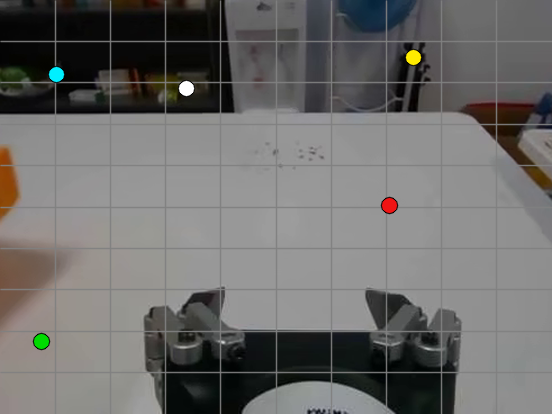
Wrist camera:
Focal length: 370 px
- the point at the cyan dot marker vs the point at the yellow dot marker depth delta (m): 0.34
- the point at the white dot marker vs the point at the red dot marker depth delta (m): 1.29
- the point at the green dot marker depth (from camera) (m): 0.30
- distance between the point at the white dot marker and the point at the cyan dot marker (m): 0.65
